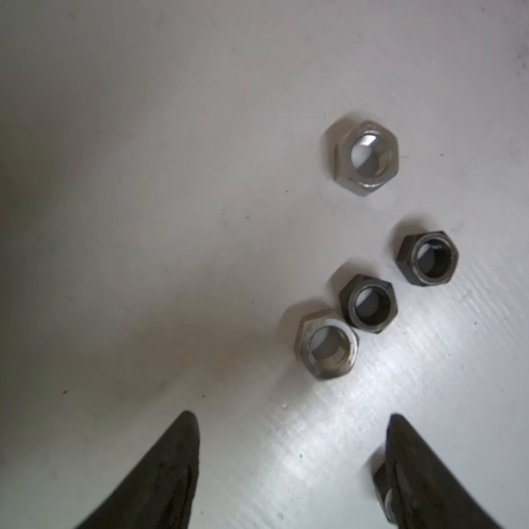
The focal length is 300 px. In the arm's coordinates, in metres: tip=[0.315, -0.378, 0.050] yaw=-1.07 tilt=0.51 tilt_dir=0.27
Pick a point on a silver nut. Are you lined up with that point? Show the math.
Silver nut: at (326, 345)
Spot straight below the gripper: (285, 392)
Offset right in the image ≈ 0.016 m
Offset up in the image ≈ 0.020 m
Image right, in the arm's axes = (cos(yaw), sin(yaw)) = (cos(-1.07), sin(-1.07)) = (0.480, -0.877)
Image up, in the arm's axes = (-sin(yaw), cos(yaw)) = (0.877, 0.480)
Move = offset right · image right + offset up · image up = 0.016 · (0.480, -0.877) + 0.020 · (0.877, 0.480) = (0.025, -0.004) m
Goal = tip + move = (0.315, -0.378) + (0.025, -0.004) = (0.340, -0.382) m
Length of the move = √(0.025² + (-0.004)²) = 0.025 m
Lined up (within 0.02 m)? 0.025 ≥ 0.02, so no
